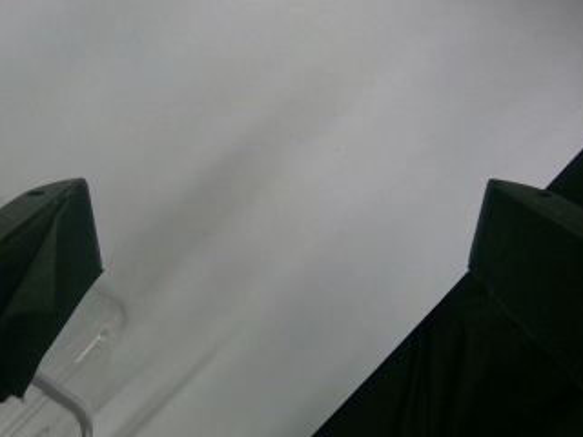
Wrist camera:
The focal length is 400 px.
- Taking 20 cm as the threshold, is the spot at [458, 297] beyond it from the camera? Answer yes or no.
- Yes
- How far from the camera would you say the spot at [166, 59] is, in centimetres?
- Approximately 15.9 cm
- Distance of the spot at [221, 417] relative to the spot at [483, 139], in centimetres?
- Approximately 19.3 cm
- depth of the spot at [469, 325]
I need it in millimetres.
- Approximately 307 mm
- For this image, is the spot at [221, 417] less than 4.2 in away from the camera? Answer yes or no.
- No
